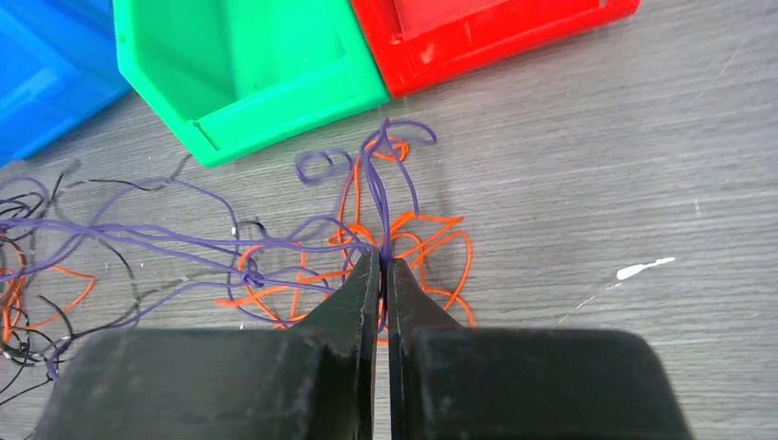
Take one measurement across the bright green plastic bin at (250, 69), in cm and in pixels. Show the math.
Actual size ≈ 12.9 cm
Opposite edges: (130, 83), (383, 83)
Size in pixels = 383 - 130 = 253 px
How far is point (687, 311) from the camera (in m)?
0.178
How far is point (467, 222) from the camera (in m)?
0.214
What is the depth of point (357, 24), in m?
0.182
